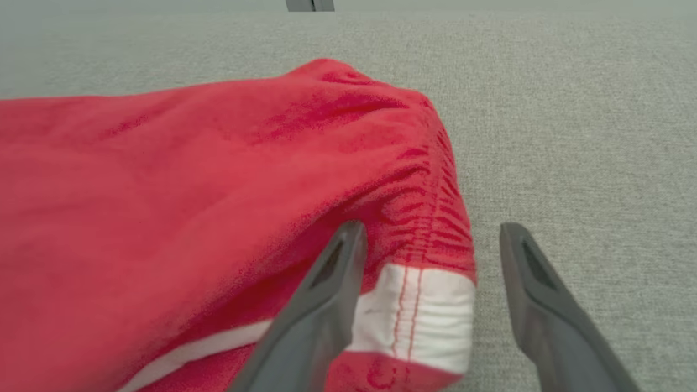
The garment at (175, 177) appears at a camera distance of 16.4 centimetres.
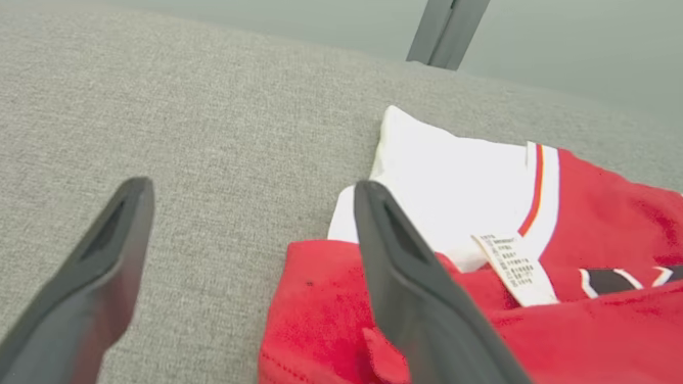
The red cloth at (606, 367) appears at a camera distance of 18.0 centimetres.
